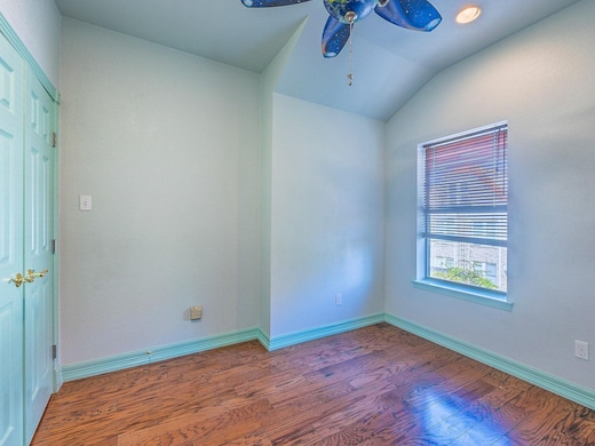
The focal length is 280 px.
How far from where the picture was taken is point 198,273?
8.58 ft

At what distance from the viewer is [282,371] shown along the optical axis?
2.28 m

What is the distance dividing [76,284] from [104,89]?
1505mm

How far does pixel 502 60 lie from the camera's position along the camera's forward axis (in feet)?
7.11

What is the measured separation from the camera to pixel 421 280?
290 centimetres

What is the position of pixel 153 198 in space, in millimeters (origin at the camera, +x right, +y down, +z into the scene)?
(-1204, -209, 2435)

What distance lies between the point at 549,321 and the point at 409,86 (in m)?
2.38

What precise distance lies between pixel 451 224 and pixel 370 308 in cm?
129

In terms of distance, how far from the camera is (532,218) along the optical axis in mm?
2030

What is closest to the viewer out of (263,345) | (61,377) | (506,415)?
(506,415)

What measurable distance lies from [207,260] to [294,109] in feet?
5.44

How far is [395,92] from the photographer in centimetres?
282

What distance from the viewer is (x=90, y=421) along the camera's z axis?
5.80 feet

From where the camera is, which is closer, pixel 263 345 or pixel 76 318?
pixel 76 318

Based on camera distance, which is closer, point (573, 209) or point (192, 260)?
point (573, 209)

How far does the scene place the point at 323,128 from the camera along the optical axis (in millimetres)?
2870

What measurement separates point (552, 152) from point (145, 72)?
10.6 feet

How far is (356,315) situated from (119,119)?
114 inches

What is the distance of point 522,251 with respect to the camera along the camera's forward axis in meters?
2.09

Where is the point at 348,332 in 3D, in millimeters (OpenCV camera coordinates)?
(560, 1177, 3004)

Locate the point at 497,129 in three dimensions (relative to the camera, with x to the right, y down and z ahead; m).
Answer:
(1.72, -0.80, 2.30)

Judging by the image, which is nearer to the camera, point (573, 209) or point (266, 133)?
point (573, 209)

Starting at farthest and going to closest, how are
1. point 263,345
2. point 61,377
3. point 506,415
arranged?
point 263,345
point 61,377
point 506,415
